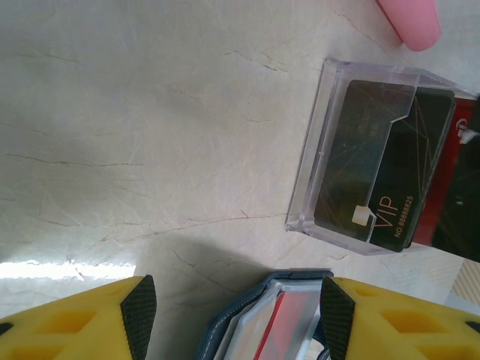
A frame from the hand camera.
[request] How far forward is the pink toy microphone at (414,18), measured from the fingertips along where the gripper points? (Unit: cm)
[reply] 13.3 centimetres
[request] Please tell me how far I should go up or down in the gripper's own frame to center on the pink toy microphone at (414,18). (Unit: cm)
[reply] 8.3 centimetres up
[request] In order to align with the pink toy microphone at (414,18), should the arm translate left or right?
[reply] right
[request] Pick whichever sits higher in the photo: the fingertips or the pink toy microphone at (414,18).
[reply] the pink toy microphone at (414,18)
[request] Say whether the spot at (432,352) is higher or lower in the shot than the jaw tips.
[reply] lower
